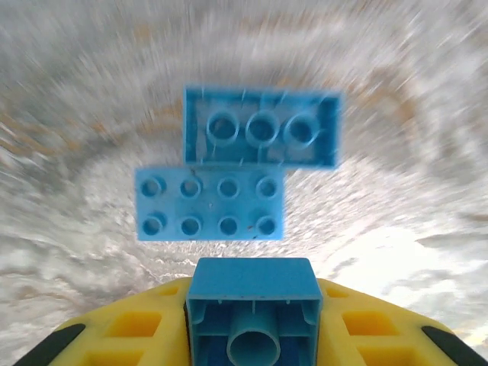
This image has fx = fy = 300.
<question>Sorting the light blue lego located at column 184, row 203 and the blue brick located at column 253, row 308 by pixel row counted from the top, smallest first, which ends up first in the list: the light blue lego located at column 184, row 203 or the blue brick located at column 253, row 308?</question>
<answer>the light blue lego</answer>
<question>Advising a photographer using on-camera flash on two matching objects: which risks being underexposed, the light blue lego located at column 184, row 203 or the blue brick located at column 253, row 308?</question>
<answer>the light blue lego</answer>
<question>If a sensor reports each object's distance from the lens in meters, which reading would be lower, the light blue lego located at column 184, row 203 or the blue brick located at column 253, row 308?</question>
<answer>the blue brick</answer>
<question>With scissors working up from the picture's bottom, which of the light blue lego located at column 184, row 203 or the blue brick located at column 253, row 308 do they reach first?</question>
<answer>the blue brick</answer>
